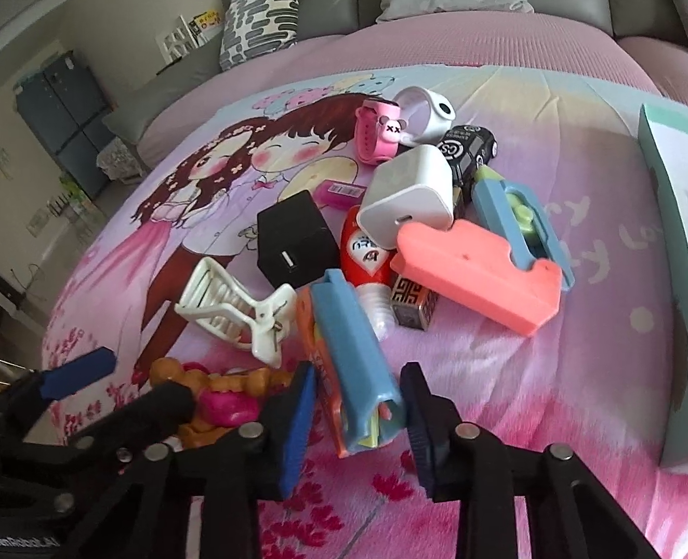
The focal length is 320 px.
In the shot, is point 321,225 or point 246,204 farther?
point 246,204

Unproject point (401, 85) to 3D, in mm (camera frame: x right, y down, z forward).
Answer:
(61, -211, 298)

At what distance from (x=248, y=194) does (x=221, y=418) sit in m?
0.21

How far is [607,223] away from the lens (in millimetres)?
128

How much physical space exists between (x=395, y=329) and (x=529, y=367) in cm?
6.2

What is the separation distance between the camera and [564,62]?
0.27 m

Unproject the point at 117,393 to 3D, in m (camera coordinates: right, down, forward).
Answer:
(-0.167, 0.082, 0.180)

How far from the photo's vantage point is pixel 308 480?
11.2 centimetres

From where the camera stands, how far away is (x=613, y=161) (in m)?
0.15

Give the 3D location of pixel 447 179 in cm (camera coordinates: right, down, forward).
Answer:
(4.9, -4.8, 14.2)

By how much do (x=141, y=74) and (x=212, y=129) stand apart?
2285 millimetres

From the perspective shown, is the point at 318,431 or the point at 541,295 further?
the point at 318,431

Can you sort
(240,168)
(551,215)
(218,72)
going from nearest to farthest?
1. (551,215)
2. (240,168)
3. (218,72)

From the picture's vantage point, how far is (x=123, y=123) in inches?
39.52

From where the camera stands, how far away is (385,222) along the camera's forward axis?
143mm

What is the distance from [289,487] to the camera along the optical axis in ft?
0.22

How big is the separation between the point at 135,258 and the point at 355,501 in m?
0.30

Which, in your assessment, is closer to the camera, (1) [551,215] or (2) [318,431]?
(2) [318,431]

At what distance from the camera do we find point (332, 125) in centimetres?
28.2

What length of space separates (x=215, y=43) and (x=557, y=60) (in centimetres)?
152.4

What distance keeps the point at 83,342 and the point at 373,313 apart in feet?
0.94

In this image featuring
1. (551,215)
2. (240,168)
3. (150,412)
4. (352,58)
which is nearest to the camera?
(150,412)

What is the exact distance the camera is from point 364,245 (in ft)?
0.52
